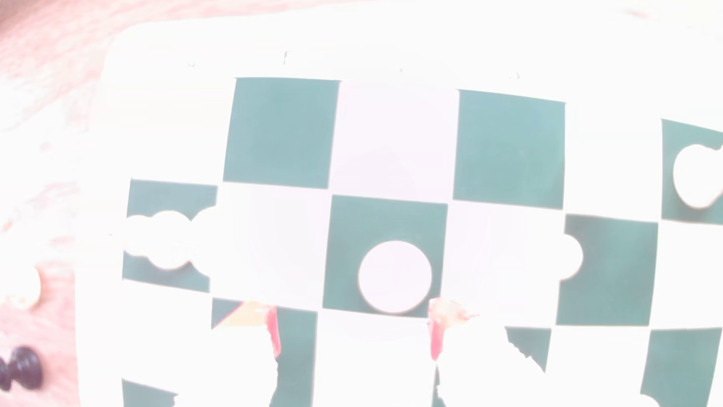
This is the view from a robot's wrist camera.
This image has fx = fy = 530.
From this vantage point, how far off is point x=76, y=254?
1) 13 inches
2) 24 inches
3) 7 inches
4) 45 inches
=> 3
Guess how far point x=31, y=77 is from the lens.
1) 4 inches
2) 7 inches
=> 2
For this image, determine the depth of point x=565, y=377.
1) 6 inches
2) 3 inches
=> 1
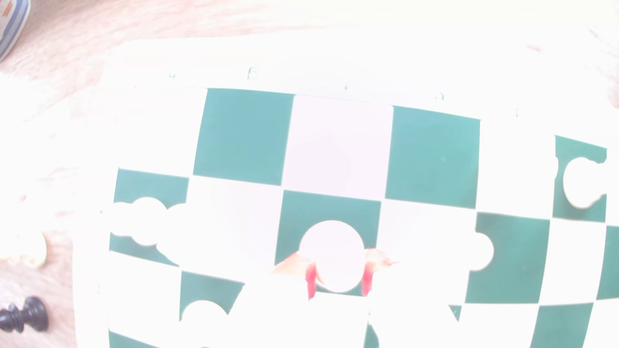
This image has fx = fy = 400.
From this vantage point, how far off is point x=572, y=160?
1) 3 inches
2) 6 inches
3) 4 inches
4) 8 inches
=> 2
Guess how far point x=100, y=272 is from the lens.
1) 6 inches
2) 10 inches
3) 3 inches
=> 1
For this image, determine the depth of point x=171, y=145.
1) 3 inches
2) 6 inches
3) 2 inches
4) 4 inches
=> 2
